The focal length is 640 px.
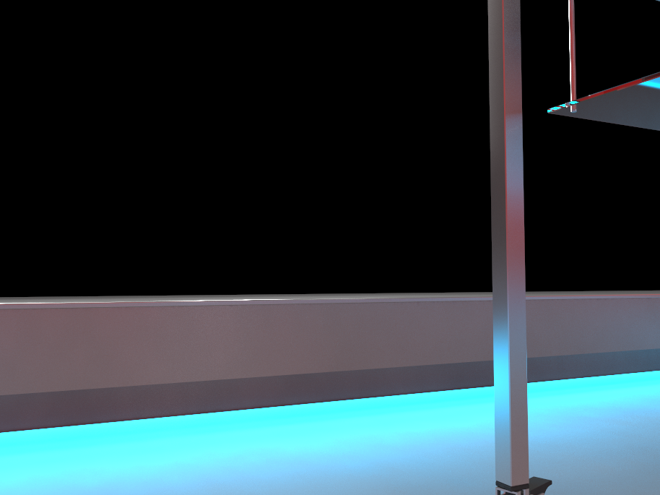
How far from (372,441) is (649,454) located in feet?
1.52

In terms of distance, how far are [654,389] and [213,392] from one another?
1156 millimetres

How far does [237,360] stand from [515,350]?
708mm

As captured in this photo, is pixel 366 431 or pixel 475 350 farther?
pixel 475 350

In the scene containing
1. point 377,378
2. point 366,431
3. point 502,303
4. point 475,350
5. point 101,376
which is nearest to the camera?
point 502,303

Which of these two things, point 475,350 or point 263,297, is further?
point 263,297

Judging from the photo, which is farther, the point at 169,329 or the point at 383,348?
the point at 383,348

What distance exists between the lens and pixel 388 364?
140cm

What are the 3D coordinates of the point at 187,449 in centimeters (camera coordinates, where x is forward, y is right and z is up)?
(111, -25, -35)

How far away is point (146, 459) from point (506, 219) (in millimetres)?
717

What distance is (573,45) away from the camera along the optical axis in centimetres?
71

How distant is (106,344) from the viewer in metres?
1.15

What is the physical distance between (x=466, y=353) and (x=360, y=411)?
0.95ft

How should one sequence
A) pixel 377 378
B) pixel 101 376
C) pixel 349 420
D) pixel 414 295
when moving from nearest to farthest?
pixel 101 376
pixel 349 420
pixel 377 378
pixel 414 295

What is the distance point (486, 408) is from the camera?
1.45 m

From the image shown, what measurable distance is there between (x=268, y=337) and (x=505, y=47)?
79 centimetres

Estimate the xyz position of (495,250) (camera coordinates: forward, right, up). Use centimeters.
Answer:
(68, 18, 0)

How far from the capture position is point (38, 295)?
72.2 inches

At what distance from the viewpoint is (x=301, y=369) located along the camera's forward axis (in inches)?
51.7

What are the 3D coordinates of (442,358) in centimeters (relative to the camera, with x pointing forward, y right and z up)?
(147, 26, -26)

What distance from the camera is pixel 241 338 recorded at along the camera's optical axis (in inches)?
49.6

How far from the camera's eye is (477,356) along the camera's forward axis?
1511 mm

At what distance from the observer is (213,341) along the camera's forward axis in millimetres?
1236
